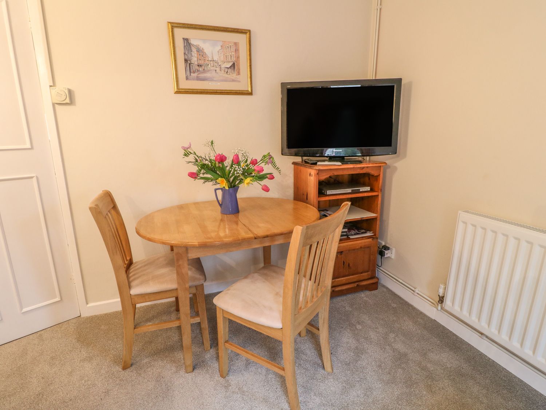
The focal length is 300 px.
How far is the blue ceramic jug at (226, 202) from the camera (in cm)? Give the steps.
Opposite edges: (225, 188), (225, 214)
Actual size ≈ 15.8 cm
Size in pixels = 214 − 188 = 26 px
Depth = focal length × actual size ÷ size in pixels = 300 × 15.8 ÷ 26 = 182.3 cm
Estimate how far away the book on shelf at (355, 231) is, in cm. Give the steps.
Opposite edges: (341, 233), (373, 233)
Actual size ≈ 25.4 cm
Size in pixels = 373 − 341 = 32 px
Depth = focal length × actual size ÷ size in pixels = 300 × 25.4 ÷ 32 = 238.1 cm
